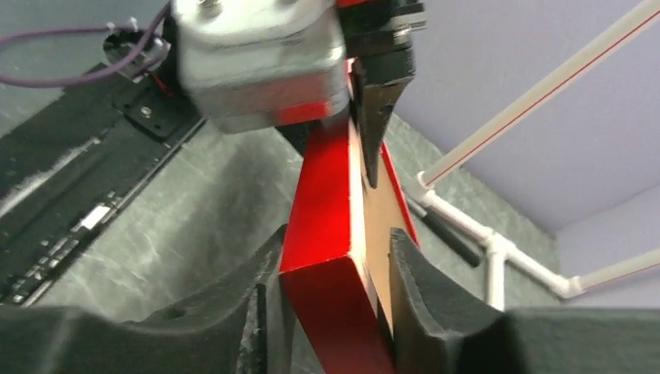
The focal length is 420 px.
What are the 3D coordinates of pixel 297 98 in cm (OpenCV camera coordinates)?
(-0.9, -2.4, 11.6)

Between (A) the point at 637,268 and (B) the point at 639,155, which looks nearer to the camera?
(A) the point at 637,268

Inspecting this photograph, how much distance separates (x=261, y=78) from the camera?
10.6cm

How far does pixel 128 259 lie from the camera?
433mm

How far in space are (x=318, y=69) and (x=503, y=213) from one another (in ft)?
2.655

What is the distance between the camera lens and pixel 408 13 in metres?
0.160

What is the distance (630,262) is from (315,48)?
2.617 ft

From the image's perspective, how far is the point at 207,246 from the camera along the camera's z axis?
482 mm

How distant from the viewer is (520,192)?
867mm

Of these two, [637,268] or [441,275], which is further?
[637,268]

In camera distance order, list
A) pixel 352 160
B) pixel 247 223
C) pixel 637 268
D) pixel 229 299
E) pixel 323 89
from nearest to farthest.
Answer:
pixel 229 299
pixel 323 89
pixel 352 160
pixel 247 223
pixel 637 268

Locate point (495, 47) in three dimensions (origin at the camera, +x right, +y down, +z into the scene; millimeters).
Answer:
(278, -234, 686)

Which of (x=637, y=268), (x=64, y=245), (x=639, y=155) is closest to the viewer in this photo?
(x=64, y=245)

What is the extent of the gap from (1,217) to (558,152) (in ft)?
2.713

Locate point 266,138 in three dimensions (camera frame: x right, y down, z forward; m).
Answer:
(-0.089, -0.068, 0.607)

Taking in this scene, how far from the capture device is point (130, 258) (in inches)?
17.11

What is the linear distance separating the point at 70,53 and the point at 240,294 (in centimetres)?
53.9

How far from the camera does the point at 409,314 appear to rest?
0.282 feet

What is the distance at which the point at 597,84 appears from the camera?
66.8 cm

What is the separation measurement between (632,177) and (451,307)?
88.4 cm

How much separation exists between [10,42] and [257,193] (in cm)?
31.1

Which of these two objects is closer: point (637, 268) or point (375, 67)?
point (375, 67)

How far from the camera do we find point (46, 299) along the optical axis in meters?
0.383
